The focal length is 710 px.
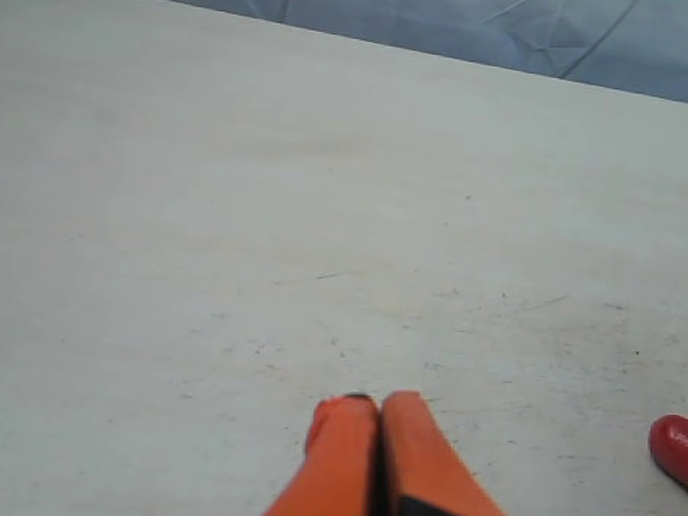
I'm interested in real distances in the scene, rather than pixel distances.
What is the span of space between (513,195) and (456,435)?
0.706ft

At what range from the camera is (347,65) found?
60.0 cm

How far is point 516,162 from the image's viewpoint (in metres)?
0.518

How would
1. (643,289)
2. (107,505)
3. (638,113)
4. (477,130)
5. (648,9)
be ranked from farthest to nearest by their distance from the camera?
1. (648,9)
2. (638,113)
3. (477,130)
4. (643,289)
5. (107,505)

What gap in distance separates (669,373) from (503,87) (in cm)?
32.8

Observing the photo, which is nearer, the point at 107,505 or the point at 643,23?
the point at 107,505

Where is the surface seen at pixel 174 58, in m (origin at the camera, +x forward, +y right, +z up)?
(0.559, -0.131, 0.155)

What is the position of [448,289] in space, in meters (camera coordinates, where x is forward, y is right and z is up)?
(0.392, 0.058, -0.018)

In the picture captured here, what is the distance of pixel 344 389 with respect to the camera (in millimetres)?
325

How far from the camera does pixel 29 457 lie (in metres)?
0.278

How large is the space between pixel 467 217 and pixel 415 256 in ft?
0.197

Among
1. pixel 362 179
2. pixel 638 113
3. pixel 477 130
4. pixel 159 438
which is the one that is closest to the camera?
pixel 159 438

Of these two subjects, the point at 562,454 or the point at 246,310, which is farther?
the point at 246,310

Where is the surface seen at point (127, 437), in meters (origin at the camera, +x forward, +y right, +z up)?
(0.290, -0.086, -0.072)

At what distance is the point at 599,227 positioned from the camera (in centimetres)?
46.5

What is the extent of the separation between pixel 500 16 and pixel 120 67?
36.5cm

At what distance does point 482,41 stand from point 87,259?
1.587 ft

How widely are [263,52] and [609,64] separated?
0.350m

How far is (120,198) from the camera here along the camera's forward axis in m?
0.410

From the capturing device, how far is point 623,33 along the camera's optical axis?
2.249 feet

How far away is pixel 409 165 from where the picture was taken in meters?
0.491

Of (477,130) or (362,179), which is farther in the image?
(477,130)

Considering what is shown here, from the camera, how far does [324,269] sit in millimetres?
389
